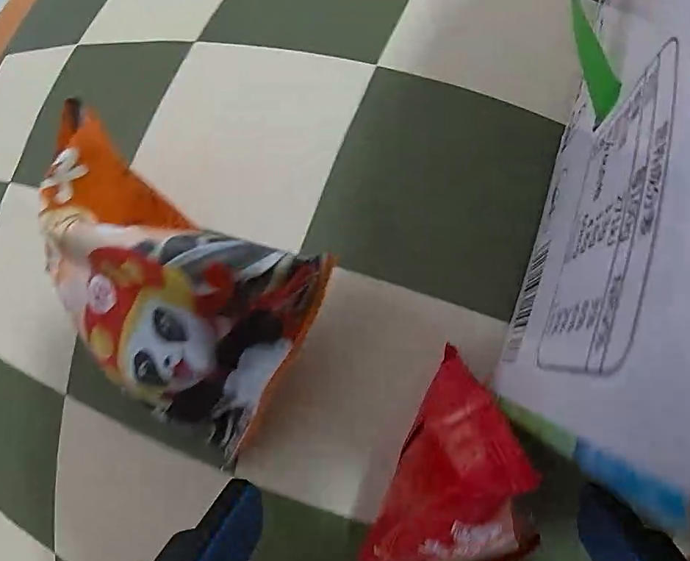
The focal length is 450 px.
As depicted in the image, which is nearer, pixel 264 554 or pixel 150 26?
pixel 264 554

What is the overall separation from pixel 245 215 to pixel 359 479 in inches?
3.69

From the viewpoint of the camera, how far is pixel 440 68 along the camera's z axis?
14.7 cm

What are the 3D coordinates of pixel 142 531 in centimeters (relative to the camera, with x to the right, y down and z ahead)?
(-8.2, 9.0, 14.1)

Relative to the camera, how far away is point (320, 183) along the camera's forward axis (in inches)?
5.77

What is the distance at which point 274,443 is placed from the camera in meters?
0.14

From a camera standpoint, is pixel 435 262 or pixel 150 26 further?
pixel 150 26

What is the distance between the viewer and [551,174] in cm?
13.8

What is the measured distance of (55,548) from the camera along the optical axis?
146 millimetres

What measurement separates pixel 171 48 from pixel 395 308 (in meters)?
0.15

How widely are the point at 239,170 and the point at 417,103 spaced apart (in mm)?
64

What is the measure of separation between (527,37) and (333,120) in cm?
8.2

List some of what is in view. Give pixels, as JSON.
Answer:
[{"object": "small red snack packet", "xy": [452, 484]}, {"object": "orange panda snack bag", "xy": [173, 301]}]

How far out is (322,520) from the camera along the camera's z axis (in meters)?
0.13

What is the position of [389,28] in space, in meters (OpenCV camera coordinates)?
(0.013, -0.097, 0.153)

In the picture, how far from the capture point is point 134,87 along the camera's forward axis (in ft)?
0.54

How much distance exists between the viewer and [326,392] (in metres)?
0.14
